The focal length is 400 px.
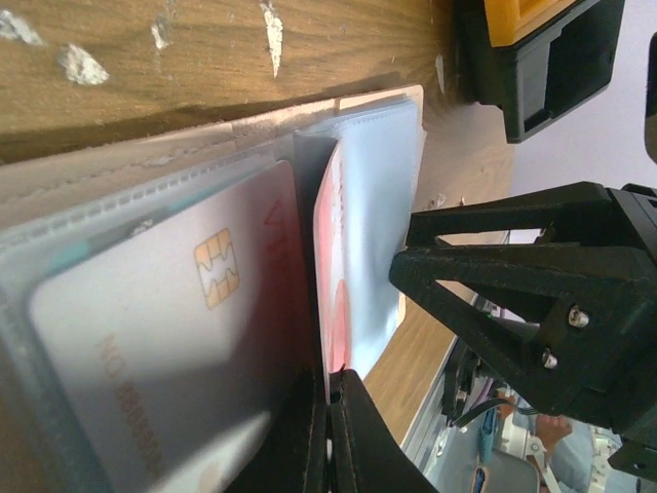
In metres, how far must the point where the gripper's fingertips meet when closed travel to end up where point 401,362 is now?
0.129

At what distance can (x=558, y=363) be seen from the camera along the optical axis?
13.7 centimetres

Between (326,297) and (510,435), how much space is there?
1.469 metres

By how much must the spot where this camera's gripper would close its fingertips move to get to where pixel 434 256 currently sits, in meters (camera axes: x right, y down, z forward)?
(0.038, -0.032, 0.051)

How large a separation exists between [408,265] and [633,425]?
86mm

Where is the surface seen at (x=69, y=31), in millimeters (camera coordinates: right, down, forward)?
(-34, -29, 52)

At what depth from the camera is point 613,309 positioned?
0.118 meters

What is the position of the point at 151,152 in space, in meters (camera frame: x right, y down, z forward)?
(-0.027, -0.015, 0.062)

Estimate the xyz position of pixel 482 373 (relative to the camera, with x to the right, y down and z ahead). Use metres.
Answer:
(0.156, 0.122, 0.401)

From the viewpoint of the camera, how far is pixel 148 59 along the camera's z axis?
62mm

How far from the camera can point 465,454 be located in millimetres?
584

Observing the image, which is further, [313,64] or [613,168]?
[613,168]

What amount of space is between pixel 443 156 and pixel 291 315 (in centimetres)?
17.1

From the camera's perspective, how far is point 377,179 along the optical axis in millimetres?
122

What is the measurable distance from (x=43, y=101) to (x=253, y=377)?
0.055m

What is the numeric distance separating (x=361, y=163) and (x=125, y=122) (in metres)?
0.065

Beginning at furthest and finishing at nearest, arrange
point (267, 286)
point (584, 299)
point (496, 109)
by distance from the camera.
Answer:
point (496, 109), point (584, 299), point (267, 286)

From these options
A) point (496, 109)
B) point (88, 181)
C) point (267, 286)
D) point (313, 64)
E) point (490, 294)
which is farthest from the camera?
point (496, 109)

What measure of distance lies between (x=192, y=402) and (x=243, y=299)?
18mm

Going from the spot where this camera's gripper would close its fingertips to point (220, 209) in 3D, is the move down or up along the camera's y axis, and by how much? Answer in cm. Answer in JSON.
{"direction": "up", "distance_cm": 4.1}

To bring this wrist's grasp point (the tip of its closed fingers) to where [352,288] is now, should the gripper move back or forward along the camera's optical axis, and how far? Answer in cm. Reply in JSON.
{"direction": "forward", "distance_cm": 2.8}

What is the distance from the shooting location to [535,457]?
4.207 ft

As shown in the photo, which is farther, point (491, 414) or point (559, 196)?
point (491, 414)

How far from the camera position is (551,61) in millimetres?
268

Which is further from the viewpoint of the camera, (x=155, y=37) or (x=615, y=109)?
(x=615, y=109)

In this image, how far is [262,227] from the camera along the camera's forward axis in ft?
0.244

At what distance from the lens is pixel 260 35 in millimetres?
83
